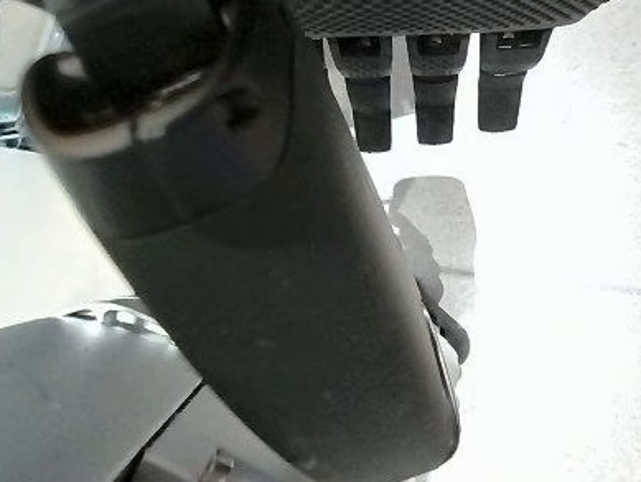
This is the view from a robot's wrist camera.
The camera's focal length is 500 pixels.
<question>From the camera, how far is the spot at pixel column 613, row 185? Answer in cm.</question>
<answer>58.5 cm</answer>
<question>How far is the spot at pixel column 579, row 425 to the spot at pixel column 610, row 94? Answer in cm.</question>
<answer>42.2 cm</answer>
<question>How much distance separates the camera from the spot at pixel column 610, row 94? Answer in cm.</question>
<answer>58.8 cm</answer>
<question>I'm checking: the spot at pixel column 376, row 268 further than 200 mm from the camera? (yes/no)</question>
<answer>no</answer>
